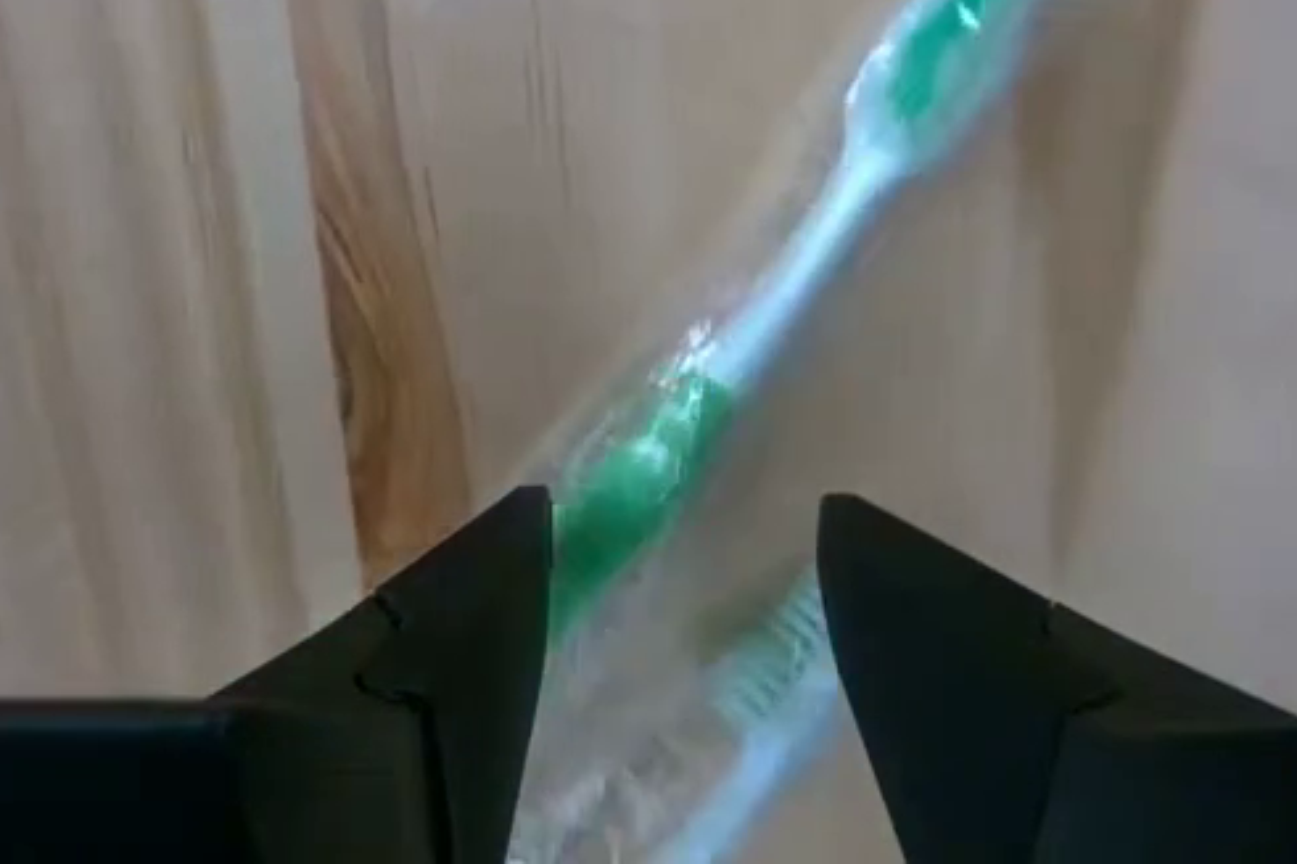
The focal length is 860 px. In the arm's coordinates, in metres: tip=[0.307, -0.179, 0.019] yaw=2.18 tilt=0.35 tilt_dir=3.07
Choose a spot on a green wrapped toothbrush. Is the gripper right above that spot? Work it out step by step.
Green wrapped toothbrush: pixel (645, 471)
Spot straight below the gripper: (674, 532)
Offset right in the picture ≈ -0.004 m
Offset up in the picture ≈ 0.008 m
Picture right, in the arm's axes = (cos(yaw), sin(yaw)) = (cos(2.18), sin(2.18)) = (-0.572, 0.820)
Picture up, in the arm's axes = (-sin(yaw), cos(yaw)) = (-0.820, -0.572)
Move = offset right × picture right + offset up × picture up = -0.004 × (-0.572, 0.820) + 0.008 × (-0.820, -0.572) = (-0.004, -0.008) m
Goal = tip + move = (0.307, -0.179) + (-0.004, -0.008) = (0.303, -0.187) m
Distance to move = √((-0.004)² + (-0.008)²) = 0.009 m
Lined up (within 0.02 m)? 0.009 < 0.02, so yes
